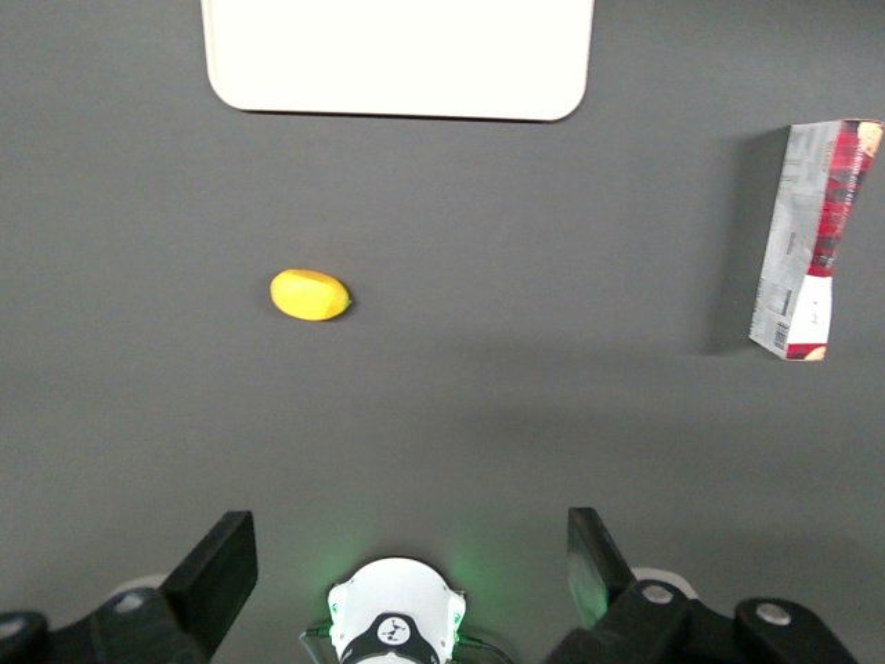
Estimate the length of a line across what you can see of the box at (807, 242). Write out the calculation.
Real size ≈ 24.2 cm
Opposite edges: (778, 355), (839, 121)
Size in the image = √((839 - 778)² + (355 - 121)²) = 242 px
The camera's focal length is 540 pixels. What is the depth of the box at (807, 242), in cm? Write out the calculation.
Depth = focal length · real size / size in the image = 540 · 24.2 / 242 = 54.0 cm
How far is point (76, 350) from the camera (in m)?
0.639
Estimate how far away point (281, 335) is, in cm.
63.1
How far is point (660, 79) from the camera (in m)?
0.547
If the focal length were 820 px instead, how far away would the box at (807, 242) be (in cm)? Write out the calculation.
Depth = focal length · real size / size in the image = 820 · 24.2 / 242 = 82.0 cm
